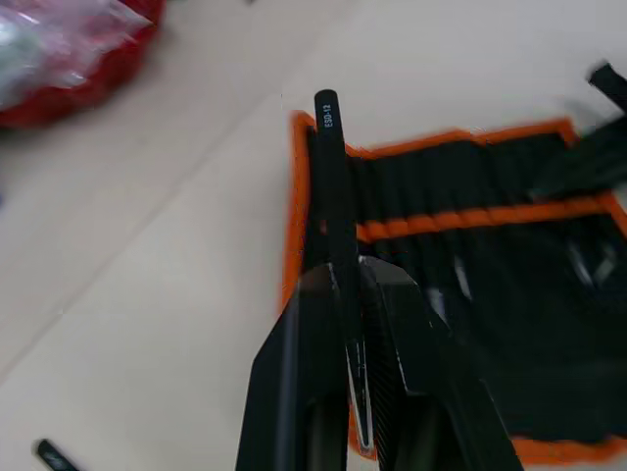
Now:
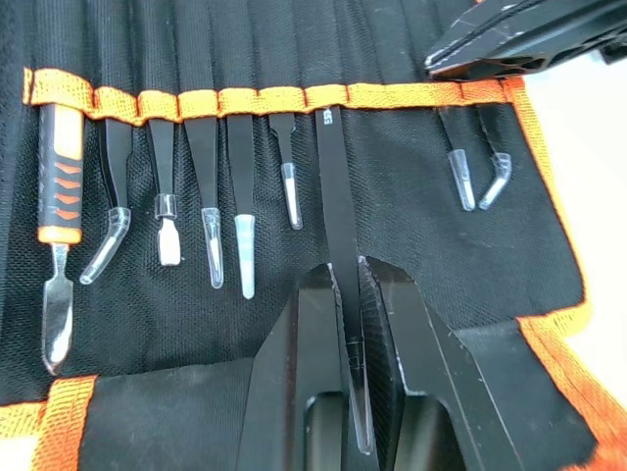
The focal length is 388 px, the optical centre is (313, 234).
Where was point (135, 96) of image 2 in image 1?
[366, 226]
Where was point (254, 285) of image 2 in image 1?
hidden
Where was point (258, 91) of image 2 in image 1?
[434, 218]
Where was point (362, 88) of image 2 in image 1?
[498, 210]
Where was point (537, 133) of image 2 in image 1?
out of view
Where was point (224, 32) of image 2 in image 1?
[410, 186]
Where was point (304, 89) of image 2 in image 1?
[463, 215]
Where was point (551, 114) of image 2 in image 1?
out of view
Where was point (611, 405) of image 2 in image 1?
out of view
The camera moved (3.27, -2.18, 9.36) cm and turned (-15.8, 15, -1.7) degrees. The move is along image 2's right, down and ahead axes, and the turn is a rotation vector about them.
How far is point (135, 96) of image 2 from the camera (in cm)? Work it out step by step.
Match in image 1: (366, 226)
Lens distortion: small
With the camera's turn undone = (366, 226) rotated by (15.8, -15, 1.7) degrees = (265, 115)
Disparity in x = 265 - 135 = 130 px
Pixels from centre = 265 - 313 = -48 px
Depth = (focal length * move right - pixels from centre * move ahead) / disparity = (388 * 3.27 - (-48) * 9.36) / 130 = (1268.76 - (-449.28)) / 130 = 1718.04 / 130 = 13.2 cm
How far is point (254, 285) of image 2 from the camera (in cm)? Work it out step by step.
Match in image 1: hidden, so can't triangulate
Depth by eye ≈ 12.2 cm
